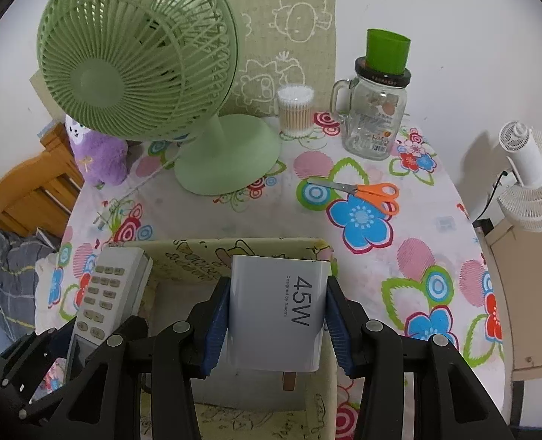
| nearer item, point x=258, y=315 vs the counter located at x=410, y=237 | Point x=258, y=315. |
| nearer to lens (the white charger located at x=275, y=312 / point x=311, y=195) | The white charger located at x=275, y=312. |
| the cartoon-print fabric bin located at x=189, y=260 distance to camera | 0.182 meters. |
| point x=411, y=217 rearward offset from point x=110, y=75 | 0.146 meters. |
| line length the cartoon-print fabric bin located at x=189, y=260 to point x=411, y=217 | 0.262 meters. |
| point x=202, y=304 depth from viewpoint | 0.091 meters. |
